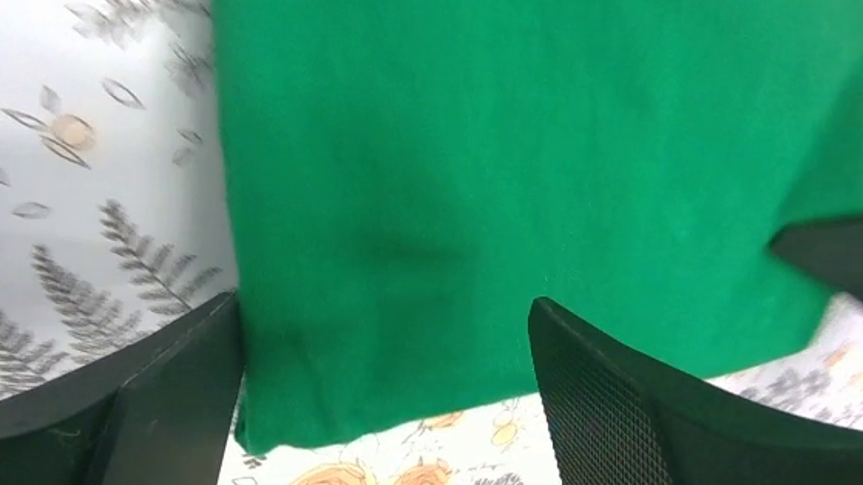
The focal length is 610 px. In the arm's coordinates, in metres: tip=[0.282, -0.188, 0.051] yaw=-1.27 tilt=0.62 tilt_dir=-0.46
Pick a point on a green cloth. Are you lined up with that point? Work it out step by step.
Green cloth: pixel (567, 81)
Spot straight below the gripper: (359, 282)
Offset right in the image ≈ 0.067 m
Offset up in the image ≈ 0.046 m
Image right, in the arm's axes = (cos(yaw), sin(yaw)) = (cos(-1.27), sin(-1.27)) = (0.296, -0.955)
Image up, in the arm's axes = (-sin(yaw), cos(yaw)) = (0.955, 0.296)
Move = offset right × image right + offset up × image up = 0.067 × (0.296, -0.955) + 0.046 × (0.955, 0.296) = (0.064, -0.050) m
Target = tip + move = (0.282, -0.188) + (0.064, -0.050) = (0.346, -0.238) m
Length of the move = √(0.064² + (-0.050)²) = 0.081 m
Lined up (within 0.02 m)? 0.081 ≥ 0.02, so no
